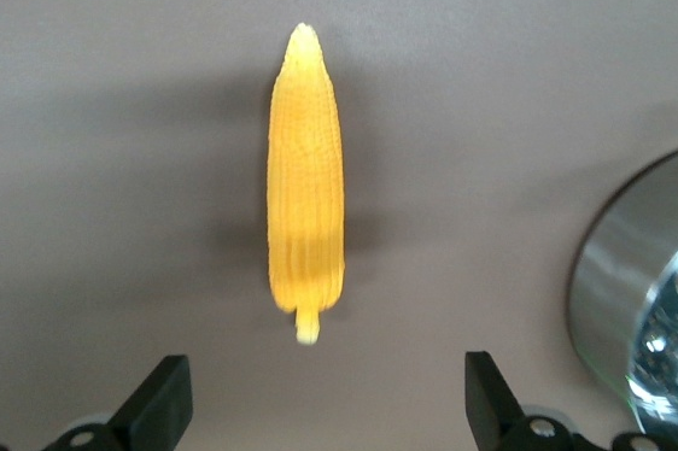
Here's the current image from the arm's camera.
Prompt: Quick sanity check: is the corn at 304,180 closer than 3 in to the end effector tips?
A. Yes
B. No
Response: B. No

